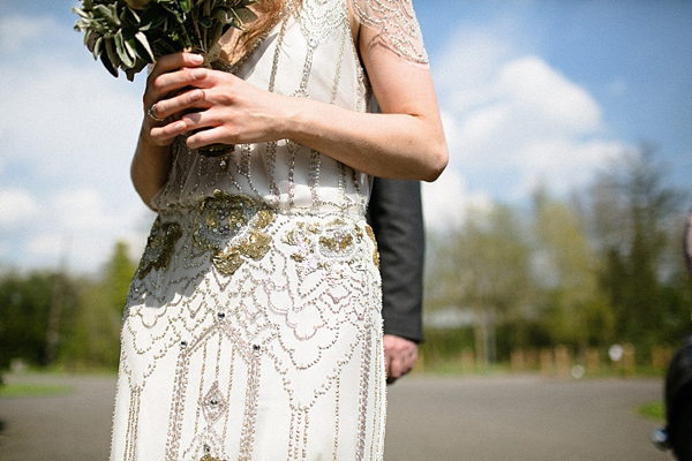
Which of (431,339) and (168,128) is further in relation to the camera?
(431,339)

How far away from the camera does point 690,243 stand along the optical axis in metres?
2.52

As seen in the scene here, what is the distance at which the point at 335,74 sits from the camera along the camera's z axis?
1.56 m

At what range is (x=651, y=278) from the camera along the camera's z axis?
32.9 meters

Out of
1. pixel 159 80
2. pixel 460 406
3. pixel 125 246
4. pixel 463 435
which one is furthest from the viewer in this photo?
pixel 125 246

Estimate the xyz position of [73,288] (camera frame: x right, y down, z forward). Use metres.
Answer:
(-18.68, 3.99, 45.31)

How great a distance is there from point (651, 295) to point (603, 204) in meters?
5.16

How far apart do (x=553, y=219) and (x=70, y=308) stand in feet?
103

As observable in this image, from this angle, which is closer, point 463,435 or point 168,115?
point 168,115

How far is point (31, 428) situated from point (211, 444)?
7.97 metres

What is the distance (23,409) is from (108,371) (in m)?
25.9

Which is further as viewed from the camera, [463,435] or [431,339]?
[431,339]

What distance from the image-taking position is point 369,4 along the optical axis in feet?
5.21

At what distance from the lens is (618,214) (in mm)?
33594

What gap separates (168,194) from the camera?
5.18ft

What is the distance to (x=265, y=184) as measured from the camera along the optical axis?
4.81 ft

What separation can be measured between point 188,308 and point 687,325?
34938 millimetres

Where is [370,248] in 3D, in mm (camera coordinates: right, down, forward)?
(57, 41, 1521)

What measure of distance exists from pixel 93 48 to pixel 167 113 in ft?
0.72

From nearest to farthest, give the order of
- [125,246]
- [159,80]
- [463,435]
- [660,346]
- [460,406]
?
1. [159,80]
2. [463,435]
3. [460,406]
4. [660,346]
5. [125,246]

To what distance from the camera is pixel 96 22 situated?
1342mm

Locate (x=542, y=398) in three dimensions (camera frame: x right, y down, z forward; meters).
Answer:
(5.02, 4.29, 16.91)

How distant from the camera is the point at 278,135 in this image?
1.40 metres
